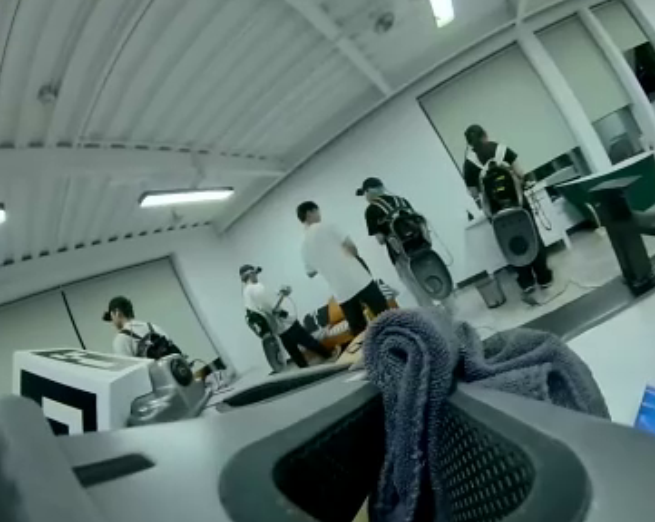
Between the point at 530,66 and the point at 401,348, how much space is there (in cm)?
420.4

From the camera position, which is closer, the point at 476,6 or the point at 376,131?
the point at 476,6

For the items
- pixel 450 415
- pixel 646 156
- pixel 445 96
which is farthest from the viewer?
pixel 445 96

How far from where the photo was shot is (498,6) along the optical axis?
2059 millimetres

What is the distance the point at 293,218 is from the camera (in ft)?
14.019

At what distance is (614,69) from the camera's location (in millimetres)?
1769

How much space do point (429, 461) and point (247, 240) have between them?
494.8cm

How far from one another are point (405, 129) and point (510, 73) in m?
1.616

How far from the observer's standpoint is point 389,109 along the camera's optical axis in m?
3.303

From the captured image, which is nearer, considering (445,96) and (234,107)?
(234,107)

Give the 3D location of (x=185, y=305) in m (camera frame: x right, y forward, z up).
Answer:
(-2.242, 4.334, -0.695)

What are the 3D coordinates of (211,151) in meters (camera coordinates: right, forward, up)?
(-1.360, 3.032, 1.207)

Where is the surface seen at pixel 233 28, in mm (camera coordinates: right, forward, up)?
(-779, 1632, 1617)

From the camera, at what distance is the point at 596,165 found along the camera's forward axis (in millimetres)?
2135

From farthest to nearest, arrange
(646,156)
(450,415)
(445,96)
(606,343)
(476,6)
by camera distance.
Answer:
1. (445,96)
2. (476,6)
3. (646,156)
4. (606,343)
5. (450,415)

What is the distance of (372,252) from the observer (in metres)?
3.759

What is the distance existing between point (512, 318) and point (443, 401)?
7.442ft

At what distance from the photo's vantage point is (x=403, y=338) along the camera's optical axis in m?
0.092

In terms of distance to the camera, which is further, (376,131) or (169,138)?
(376,131)

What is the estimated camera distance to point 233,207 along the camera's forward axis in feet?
15.449

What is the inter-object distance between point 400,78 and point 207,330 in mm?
4607

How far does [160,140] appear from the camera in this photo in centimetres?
243.0

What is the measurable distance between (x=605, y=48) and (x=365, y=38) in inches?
124.71
